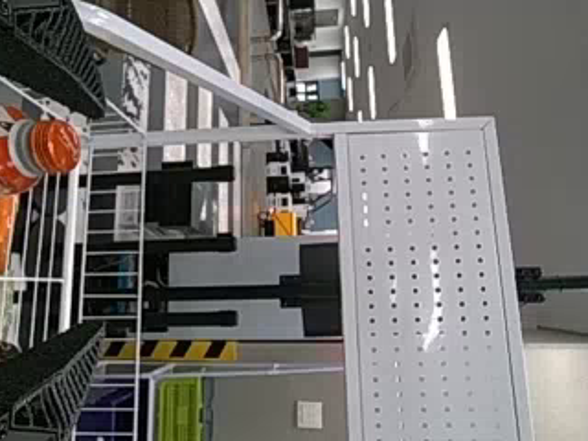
Q: How far does pixel (324, 373) sit from pixel (287, 418) (meters)?
A: approximately 0.28 metres
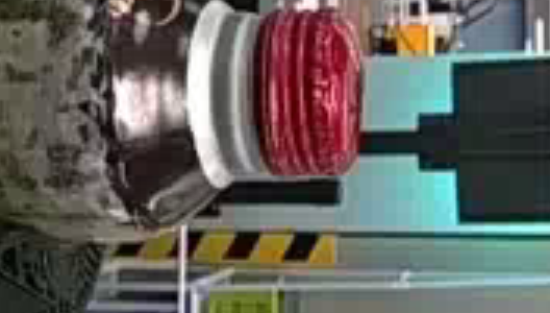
Q: How far does pixel (445, 308) sit from pixel (398, 305) (meters)?
A: approximately 0.14 metres
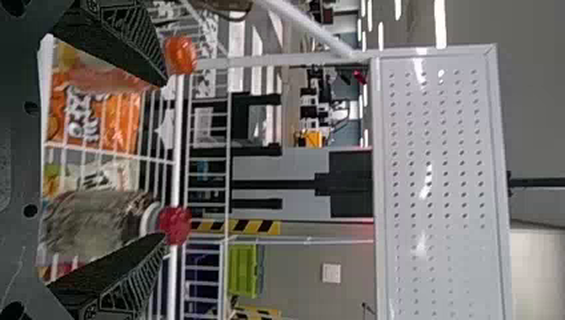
Q: How far does pixel (476, 144) sit from pixel (113, 70) (meters)?
A: approximately 0.49 metres
